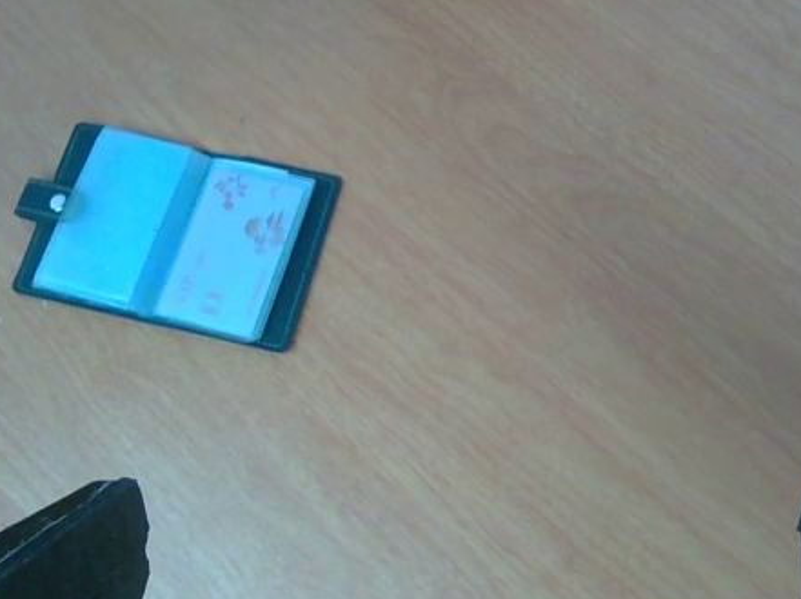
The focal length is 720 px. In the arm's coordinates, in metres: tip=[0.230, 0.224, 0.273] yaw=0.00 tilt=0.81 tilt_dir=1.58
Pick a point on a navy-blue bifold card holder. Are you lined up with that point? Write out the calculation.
Navy-blue bifold card holder: pixel (164, 233)
Where the gripper would land if lowered vertically: (478, 529)
Error right in the image ≈ -0.168 m
Error up in the image ≈ 0.149 m
Image right, in the arm's axes = (cos(yaw), sin(yaw)) = (cos(0.00), sin(0.00)) = (1.000, 0.000)
Image up, in the arm's axes = (-sin(yaw), cos(yaw)) = (0.000, 1.000)
Move = error right · image right + error up · image up = -0.168 · (1.000, 0.000) + 0.149 · (0.000, 1.000) = (-0.168, 0.149) m
New position = tip + move = (0.230, 0.224) + (-0.168, 0.149) = (0.062, 0.373) m
Length of the move = √((-0.168)² + 0.149²) = 0.225 m
Lined up (within 0.02 m)? 0.225 ≥ 0.02, so no
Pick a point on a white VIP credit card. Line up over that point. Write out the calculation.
White VIP credit card: pixel (224, 278)
Where the gripper would land if lowered vertically: (478, 529)
Error right in the image ≈ -0.133 m
Error up in the image ≈ 0.124 m
Image right, in the arm's axes = (cos(yaw), sin(yaw)) = (cos(0.00), sin(0.00)) = (1.000, 0.000)
Image up, in the arm's axes = (-sin(yaw), cos(yaw)) = (0.000, 1.000)
Move = error right · image right + error up · image up = -0.133 · (1.000, 0.000) + 0.124 · (0.000, 1.000) = (-0.133, 0.124) m
New position = tip + move = (0.230, 0.224) + (-0.133, 0.124) = (0.097, 0.348) m
Length of the move = √((-0.133)² + 0.124²) = 0.182 m
Already lined up (within 0.02 m)? 0.182 ≥ 0.02, so no
